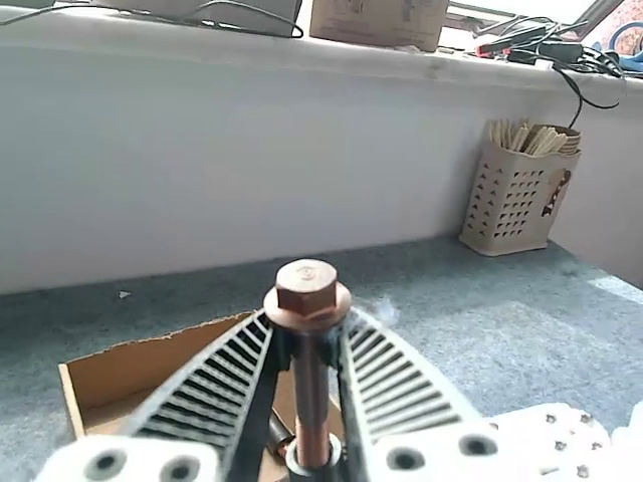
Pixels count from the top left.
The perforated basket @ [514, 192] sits 0.64 m from the camera.
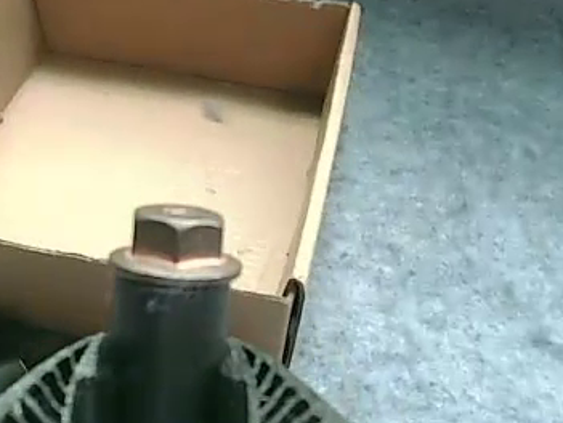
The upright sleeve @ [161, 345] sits 0.11 m from the camera.
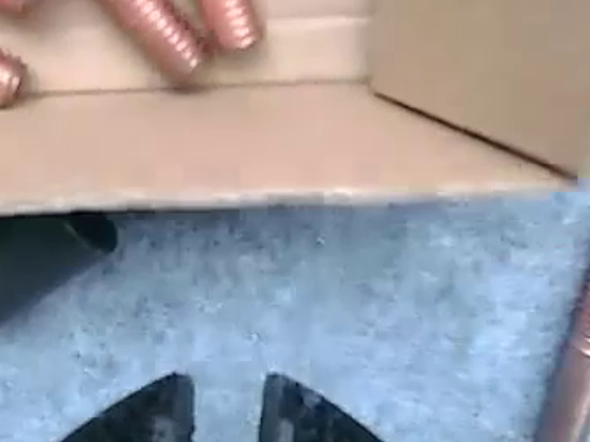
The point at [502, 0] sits 0.10 m from the camera.
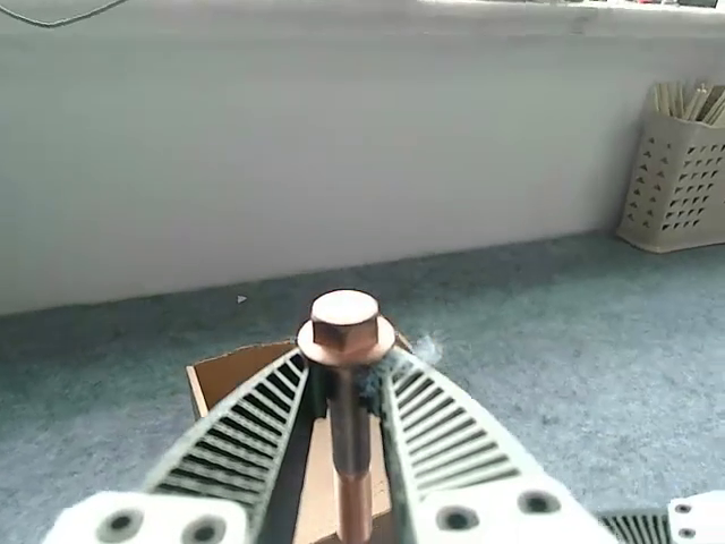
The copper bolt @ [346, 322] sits 0.12 m from the camera.
